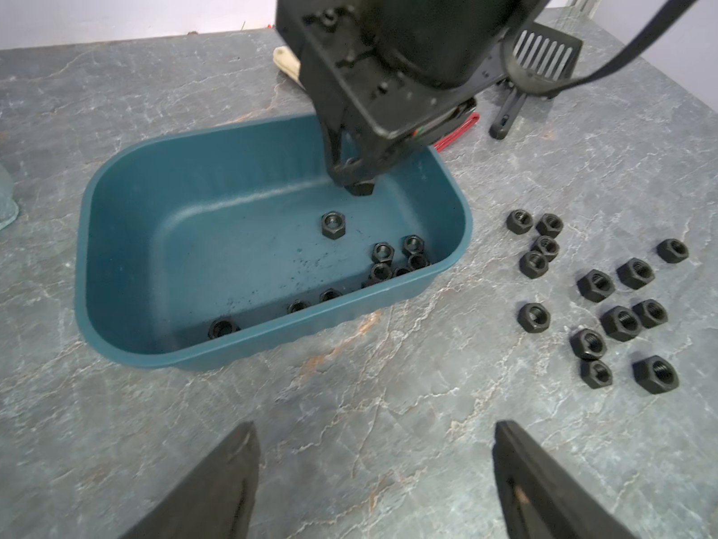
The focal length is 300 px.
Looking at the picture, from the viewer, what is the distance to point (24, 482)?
7.21 inches

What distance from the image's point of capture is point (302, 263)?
0.258m

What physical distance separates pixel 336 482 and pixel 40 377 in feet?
0.672

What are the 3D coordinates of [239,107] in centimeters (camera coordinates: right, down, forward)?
(-13.7, -17.6, 35.4)

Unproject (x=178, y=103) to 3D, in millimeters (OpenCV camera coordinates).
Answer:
(-203, -176, 349)

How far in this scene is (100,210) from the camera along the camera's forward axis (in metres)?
0.203

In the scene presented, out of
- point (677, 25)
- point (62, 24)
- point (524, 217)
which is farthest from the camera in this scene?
point (677, 25)

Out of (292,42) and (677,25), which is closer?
(292,42)

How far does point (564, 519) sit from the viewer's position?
61mm

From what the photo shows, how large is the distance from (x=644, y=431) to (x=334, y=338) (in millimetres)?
236

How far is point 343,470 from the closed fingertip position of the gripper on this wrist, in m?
0.121

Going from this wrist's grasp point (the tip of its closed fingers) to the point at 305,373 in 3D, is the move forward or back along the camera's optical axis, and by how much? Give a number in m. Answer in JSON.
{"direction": "forward", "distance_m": 0.124}

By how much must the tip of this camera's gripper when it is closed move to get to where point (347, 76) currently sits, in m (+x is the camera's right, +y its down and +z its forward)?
(-0.009, -0.114, 0.012)

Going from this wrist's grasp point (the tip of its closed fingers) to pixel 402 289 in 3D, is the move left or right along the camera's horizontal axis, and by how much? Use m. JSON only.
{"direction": "right", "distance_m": 0.025}

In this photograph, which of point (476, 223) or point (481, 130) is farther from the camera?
point (481, 130)

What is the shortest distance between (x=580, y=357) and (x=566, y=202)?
16.5 centimetres

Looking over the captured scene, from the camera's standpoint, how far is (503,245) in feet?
0.934

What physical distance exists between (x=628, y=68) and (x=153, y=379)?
2.433ft

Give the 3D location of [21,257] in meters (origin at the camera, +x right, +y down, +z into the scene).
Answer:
(-0.264, -0.009, 0.249)

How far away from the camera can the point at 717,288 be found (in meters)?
0.276

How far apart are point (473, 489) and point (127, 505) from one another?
20.6 cm

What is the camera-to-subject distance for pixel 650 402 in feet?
0.731

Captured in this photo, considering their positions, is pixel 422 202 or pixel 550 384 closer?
pixel 550 384

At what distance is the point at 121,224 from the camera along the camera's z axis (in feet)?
0.723

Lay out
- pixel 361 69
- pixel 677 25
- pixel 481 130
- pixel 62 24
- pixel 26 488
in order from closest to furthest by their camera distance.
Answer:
pixel 361 69 → pixel 26 488 → pixel 481 130 → pixel 62 24 → pixel 677 25

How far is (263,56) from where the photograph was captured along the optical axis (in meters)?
0.406

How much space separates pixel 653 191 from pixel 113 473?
0.548 meters
